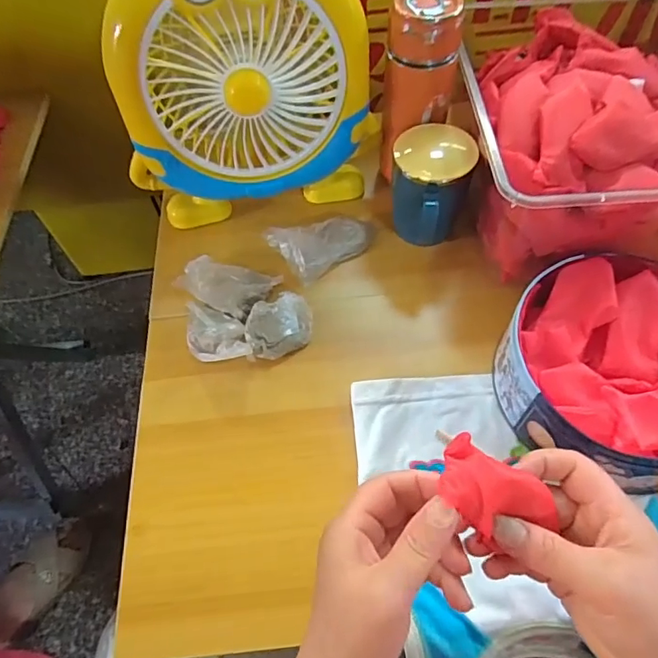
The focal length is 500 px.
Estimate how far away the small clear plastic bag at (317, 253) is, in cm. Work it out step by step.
Opposite edges: (268, 245), (371, 227)
Actual size ~ 11.5 cm
Size in pixels = sqrt((371 - 268)**2 + (245 - 227)**2) = 105 px
Depth = focal length * actual size / size in pixels = 500 * 11.5 / 105 = 54.8 cm
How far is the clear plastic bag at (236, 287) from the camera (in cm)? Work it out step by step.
Opposite edges: (183, 271), (268, 296)
Actual size ~ 9.2 cm
Size in pixels = sqrt((268 - 183)**2 + (296 - 271)**2) = 89 px
Depth = focal length * actual size / size in pixels = 500 * 9.2 / 89 = 51.7 cm
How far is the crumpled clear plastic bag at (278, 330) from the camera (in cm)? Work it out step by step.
Opposite edges: (279, 293), (279, 358)
Actual size ~ 6.4 cm
Size in pixels = 358 - 293 = 65 px
Depth = focal length * actual size / size in pixels = 500 * 6.4 / 65 = 49.2 cm
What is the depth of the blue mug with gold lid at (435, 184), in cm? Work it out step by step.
Opposite edges: (435, 123), (435, 245)
Actual size ~ 12.6 cm
Size in pixels = 245 - 123 = 122 px
Depth = focal length * actual size / size in pixels = 500 * 12.6 / 122 = 51.6 cm
